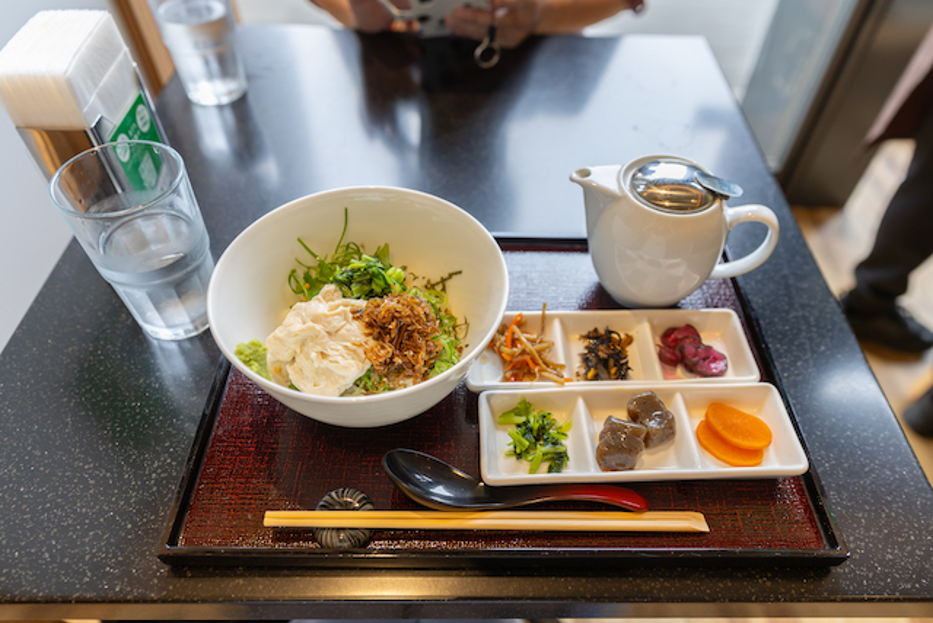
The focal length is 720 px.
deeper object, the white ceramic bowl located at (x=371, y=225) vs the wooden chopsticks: The white ceramic bowl.
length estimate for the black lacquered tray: 13.3 inches.
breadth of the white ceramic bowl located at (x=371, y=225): 7.1 inches.
